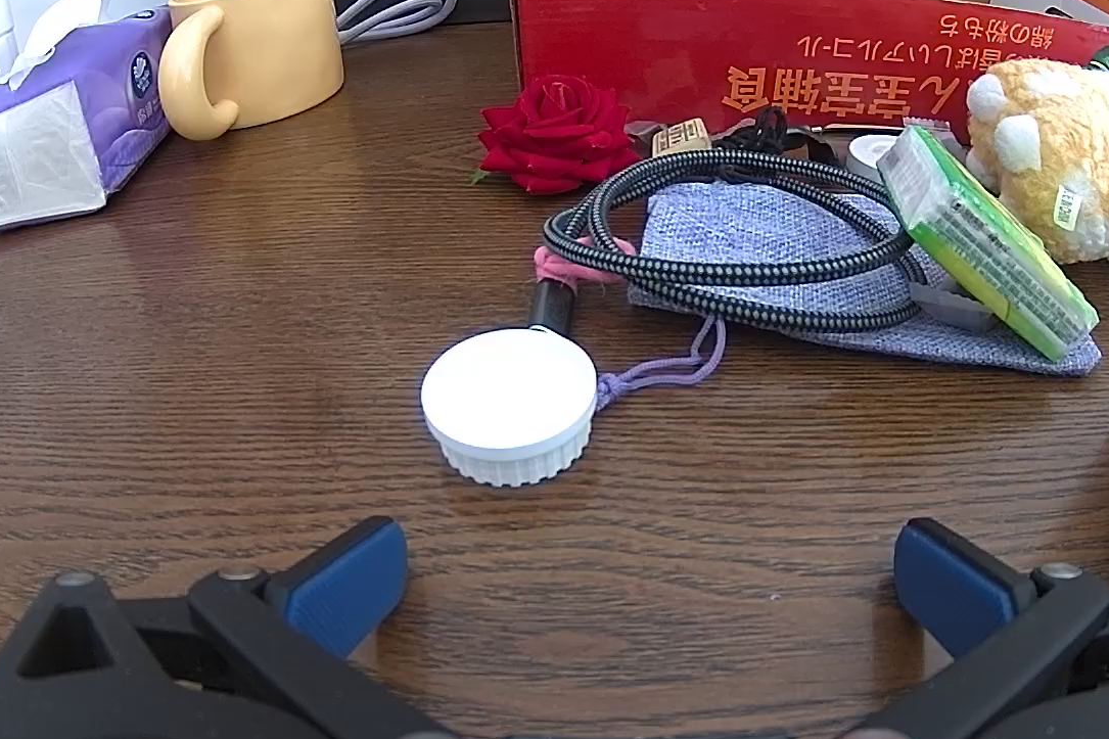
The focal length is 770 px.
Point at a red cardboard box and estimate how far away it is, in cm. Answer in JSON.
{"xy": [719, 24], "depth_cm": 29.5}
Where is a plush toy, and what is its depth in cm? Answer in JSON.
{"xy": [1105, 163], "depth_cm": 21.2}
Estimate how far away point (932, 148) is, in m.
0.20
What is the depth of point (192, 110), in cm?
30.7
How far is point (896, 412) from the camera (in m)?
0.19
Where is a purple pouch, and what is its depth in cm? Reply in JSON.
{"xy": [43, 148], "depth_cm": 26.2}
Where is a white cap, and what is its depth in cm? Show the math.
Pixel: (508, 402)
Opposite edges: (422, 407), (594, 407)
Apparent size = 594 - 422 = 172 px
Real size: about 4.0 cm
Distance = focal length * real size / apparent size = 770 * 4.0 / 172 = 17.9 cm
